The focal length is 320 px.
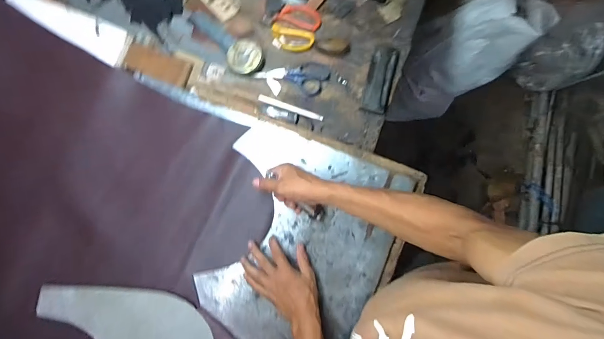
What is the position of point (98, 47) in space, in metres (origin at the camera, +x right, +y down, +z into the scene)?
(-0.421, -0.253, 0.665)

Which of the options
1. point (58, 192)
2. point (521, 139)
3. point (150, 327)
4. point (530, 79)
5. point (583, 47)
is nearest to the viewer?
point (150, 327)

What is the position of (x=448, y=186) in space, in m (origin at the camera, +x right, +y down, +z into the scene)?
(0.715, 0.085, 1.563)

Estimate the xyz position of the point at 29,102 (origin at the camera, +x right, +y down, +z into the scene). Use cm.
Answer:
(-58.8, -14.4, 69.2)

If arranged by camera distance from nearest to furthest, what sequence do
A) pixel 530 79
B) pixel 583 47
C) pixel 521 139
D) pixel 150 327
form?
pixel 150 327 → pixel 583 47 → pixel 530 79 → pixel 521 139

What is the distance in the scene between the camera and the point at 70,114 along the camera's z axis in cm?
74.2

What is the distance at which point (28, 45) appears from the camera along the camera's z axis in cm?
86.2

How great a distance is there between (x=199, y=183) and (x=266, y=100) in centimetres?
22.3

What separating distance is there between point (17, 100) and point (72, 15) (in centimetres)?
21.4

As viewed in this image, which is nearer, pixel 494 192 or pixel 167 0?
pixel 167 0

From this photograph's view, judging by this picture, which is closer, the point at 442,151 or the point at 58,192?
the point at 58,192

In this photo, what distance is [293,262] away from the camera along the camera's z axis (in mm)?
618

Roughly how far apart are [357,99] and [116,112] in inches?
19.68

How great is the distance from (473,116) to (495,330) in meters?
1.488

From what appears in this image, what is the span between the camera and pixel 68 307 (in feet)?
1.955

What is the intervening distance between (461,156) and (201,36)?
1.298 metres

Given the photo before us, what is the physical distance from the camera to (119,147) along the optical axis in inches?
25.70

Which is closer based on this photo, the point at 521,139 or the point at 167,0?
the point at 167,0

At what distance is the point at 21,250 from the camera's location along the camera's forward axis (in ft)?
2.061

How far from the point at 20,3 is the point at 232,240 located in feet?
2.158

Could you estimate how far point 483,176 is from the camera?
4.920ft

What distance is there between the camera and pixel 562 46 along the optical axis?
4.194 feet

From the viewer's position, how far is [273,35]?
0.700 metres
